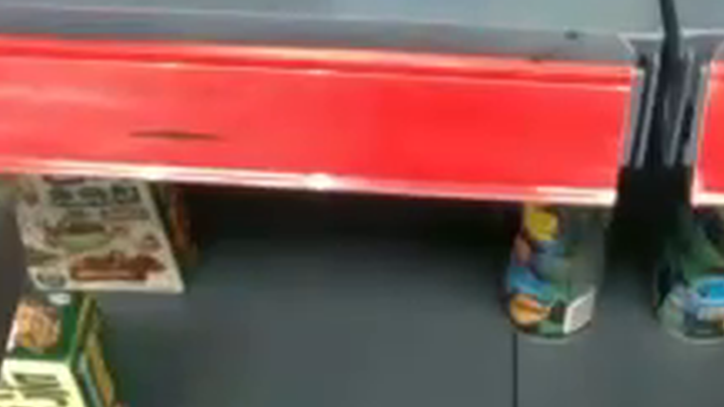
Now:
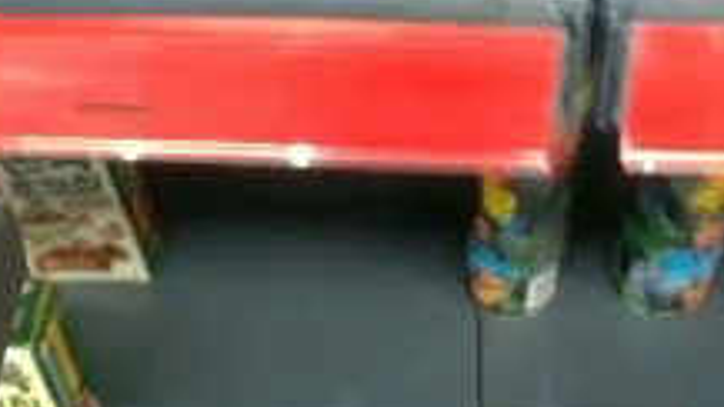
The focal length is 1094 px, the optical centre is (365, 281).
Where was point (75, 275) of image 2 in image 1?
[109, 285]
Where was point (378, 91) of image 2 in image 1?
[445, 126]
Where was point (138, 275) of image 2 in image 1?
[172, 286]
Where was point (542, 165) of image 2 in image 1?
[606, 199]
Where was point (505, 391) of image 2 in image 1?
out of view
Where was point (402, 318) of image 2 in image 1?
[436, 337]
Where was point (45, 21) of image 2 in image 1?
[107, 47]
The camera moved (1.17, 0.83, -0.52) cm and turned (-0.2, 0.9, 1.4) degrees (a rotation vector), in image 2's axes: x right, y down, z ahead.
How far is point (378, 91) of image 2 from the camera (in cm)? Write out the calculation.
Same point in image 1: (445, 126)
Lens distortion: small
Corrected for the turn = (445, 126) rotated by (0.2, -0.9, -1.4) degrees = (424, 121)
Shift in x = 424 - 378 = 46 px
Pixels from centre = 424 - 365 = 59 px
Depth = (focal length × move right - pixels from centre × move ahead) / shift = (1094 × 1.17 - 59 × (-0.52)) / 46 = (1279.98 - (-30.68)) / 46 = 1310.66 / 46 = 28.5 cm
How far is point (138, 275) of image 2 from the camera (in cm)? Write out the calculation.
Same point in image 1: (172, 286)
Lens distortion: small
Corrected for the turn = (172, 286) rotated by (0.2, -0.9, -1.4) degrees = (154, 287)
Shift in x = 154 - 138 = 16 px
Pixels from centre = 154 - 365 = -211 px
Depth = (focal length × move right - pixels from centre × move ahead) / shift = (1094 × 1.17 - (-211) × (-0.52)) / 16 = (1279.98 - 109.72) / 16 = 1170.26 / 16 = 73.1 cm
